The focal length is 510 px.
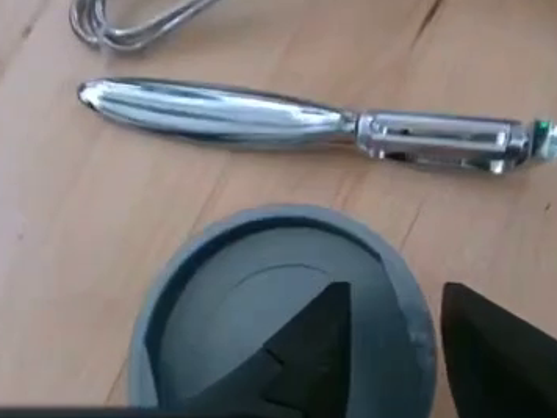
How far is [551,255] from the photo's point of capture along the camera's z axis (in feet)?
0.497

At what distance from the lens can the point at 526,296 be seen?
15.0 centimetres

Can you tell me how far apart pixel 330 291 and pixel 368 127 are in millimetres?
83

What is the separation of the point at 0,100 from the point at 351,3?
13.4cm

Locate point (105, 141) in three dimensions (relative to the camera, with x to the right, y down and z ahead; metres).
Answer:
(-0.060, -0.024, 0.192)

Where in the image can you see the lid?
[230,310]

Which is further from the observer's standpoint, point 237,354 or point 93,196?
point 93,196

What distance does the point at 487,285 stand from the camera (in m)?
0.153

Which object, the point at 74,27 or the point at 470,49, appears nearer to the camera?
the point at 470,49

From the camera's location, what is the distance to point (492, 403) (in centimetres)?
7.5

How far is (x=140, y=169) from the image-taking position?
18.6 centimetres

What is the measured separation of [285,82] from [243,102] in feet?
0.061

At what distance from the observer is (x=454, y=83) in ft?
0.567

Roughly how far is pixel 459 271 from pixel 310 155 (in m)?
0.063

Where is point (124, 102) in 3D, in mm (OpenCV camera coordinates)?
(-53, -37, 187)

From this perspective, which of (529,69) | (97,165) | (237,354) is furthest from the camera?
(97,165)

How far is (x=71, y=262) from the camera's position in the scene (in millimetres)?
182

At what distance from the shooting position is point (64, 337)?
0.573 ft
